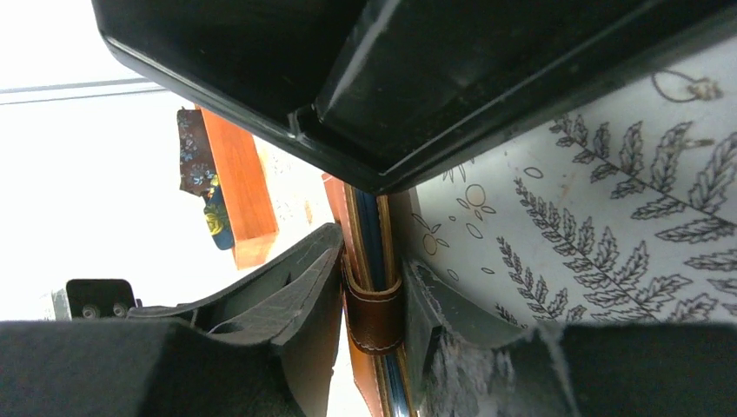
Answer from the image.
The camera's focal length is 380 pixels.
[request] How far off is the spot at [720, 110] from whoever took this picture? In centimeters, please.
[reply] Roughly 5.3 cm from the viewpoint.
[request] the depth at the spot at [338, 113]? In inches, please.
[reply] It's roughly 2.7 in from the lens.
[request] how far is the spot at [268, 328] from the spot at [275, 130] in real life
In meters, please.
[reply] approx 0.039 m
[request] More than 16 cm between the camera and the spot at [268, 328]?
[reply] no
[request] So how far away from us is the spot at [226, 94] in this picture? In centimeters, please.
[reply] Somewhere near 7.3 cm.
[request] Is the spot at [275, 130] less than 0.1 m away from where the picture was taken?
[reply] yes
